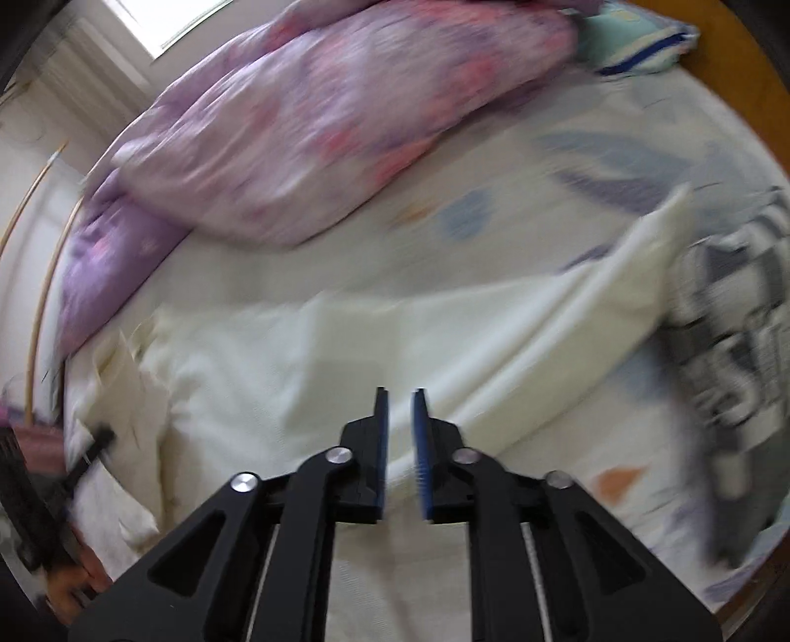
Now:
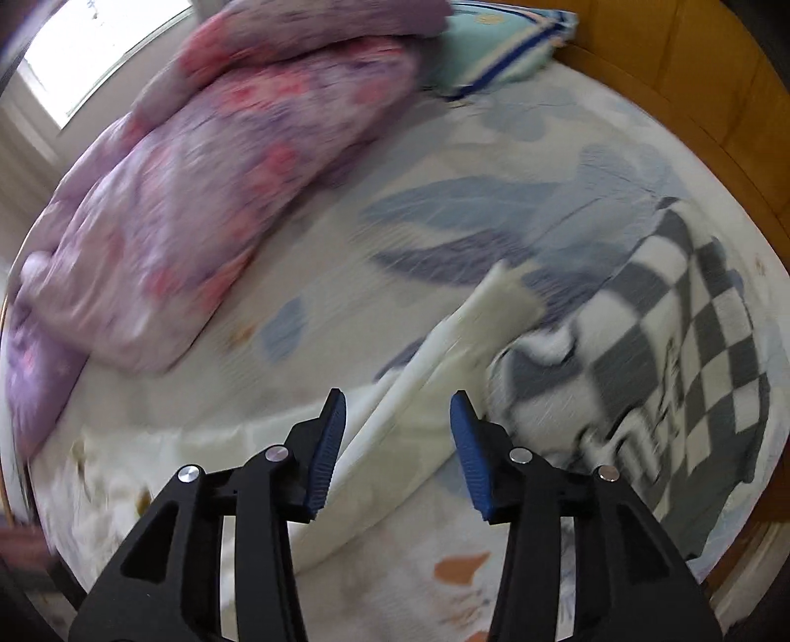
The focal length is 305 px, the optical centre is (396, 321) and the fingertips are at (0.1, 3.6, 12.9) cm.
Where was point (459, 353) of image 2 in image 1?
[661, 243]
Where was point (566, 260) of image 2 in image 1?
[703, 218]
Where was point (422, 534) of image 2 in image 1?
[594, 437]
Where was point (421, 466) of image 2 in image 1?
[612, 354]
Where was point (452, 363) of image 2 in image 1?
[655, 250]
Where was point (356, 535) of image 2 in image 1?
[536, 429]
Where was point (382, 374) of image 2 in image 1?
[572, 265]
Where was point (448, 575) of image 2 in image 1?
[608, 488]
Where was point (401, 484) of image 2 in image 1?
[592, 368]
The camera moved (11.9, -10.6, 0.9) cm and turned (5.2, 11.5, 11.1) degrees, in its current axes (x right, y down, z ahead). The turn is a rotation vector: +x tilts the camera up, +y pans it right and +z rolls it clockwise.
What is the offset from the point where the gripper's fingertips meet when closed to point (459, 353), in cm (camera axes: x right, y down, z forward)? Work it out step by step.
Match in image 1: (661, 243)
Lens distortion: too large to triangulate
Depth by eye ≈ 20.4 cm
Right of the camera ≈ 4.4 cm
Down from the camera ≈ 2.1 cm
Offset = (right, down, depth) - fingertips = (4.4, 2.1, 20.4) - (0.1, 3.6, 12.9) = (4.3, -1.5, 7.5) cm
Is that point where the fingertips would close? no
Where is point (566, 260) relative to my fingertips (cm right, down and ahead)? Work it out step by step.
Match in image 1: (703, 218)
Lens distortion: too large to triangulate
Depth by eye ≈ 28.1 cm
Right of the camera ≈ 18.0 cm
Down from the camera ≈ -6.5 cm
Offset = (right, down, depth) - fingertips = (18.0, -6.5, 28.1) - (0.1, 3.6, 12.9) = (17.9, -10.1, 15.2) cm
Is that point where the fingertips would close? no
